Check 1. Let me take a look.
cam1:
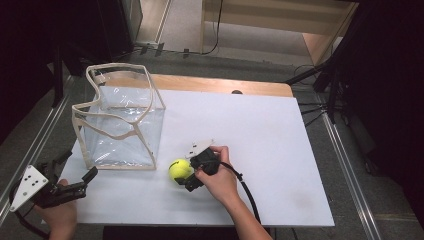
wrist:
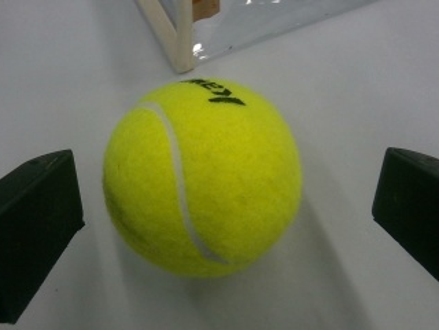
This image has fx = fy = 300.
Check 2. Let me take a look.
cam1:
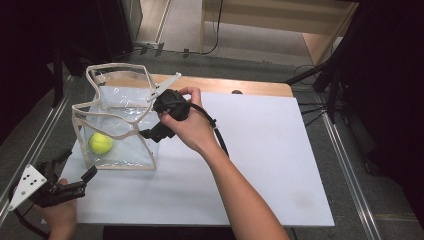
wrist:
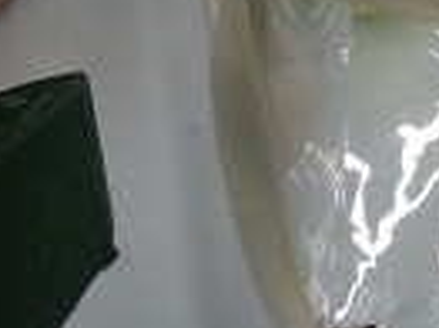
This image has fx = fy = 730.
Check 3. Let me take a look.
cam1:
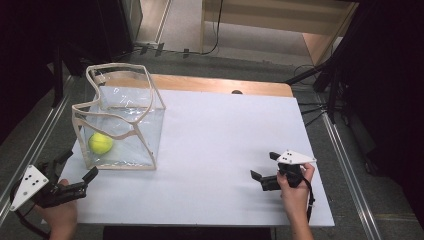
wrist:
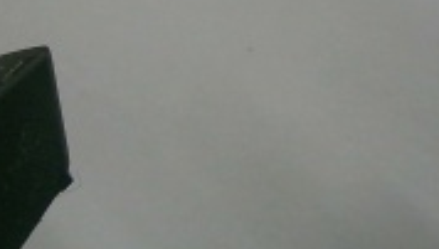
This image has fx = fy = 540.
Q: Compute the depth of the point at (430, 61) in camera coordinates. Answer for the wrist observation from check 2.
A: It's 312mm away.
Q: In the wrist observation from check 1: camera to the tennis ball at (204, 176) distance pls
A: 75mm or so.
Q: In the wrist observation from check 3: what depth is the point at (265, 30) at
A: Approximately 180mm.
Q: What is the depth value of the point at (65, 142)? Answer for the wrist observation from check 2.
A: Roughly 85mm.
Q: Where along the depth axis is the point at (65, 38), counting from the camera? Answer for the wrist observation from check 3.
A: It's roughly 195mm from the lens.
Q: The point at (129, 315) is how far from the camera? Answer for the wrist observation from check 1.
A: About 117mm from the camera.
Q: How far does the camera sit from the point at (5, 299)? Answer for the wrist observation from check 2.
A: 77mm.
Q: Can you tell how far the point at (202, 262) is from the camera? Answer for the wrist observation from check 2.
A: The depth is 299mm.
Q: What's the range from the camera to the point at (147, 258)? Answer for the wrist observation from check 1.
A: The point at (147, 258) sits about 90mm away.
